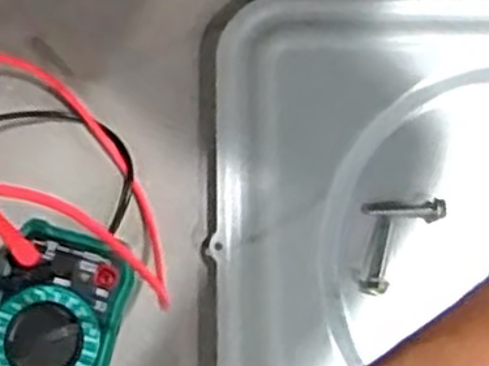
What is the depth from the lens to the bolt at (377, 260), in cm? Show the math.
Opposite edges: (378, 215), (372, 295)
Real size across the view ≈ 4.1 cm
Size in pixels = sqrt((378 - 372)^2 + (295 - 215)^2) = 80 px
Focal length ≈ 890 px
Depth = focal length * real size / size in pixels = 890 * 4.1 / 80 = 45.6 cm
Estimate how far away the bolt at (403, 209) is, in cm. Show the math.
Opposite edges: (362, 212), (446, 208)
Real size across the view ≈ 4.4 cm
Size in pixels = sqrt((446 - 362)^2 + (212 - 208)^2) = 84 px
Depth = focal length * real size / size in pixels = 890 * 4.4 / 84 = 46.6 cm
